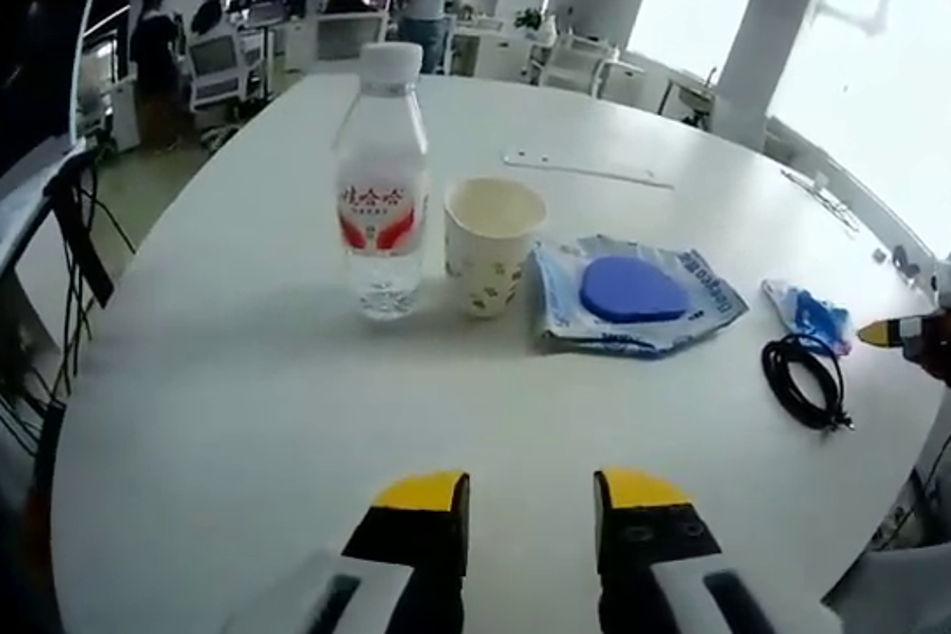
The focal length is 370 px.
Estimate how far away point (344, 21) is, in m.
1.244
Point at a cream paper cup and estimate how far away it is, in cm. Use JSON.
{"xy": [491, 244], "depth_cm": 20.6}
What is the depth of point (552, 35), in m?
2.561
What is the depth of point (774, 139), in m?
1.984
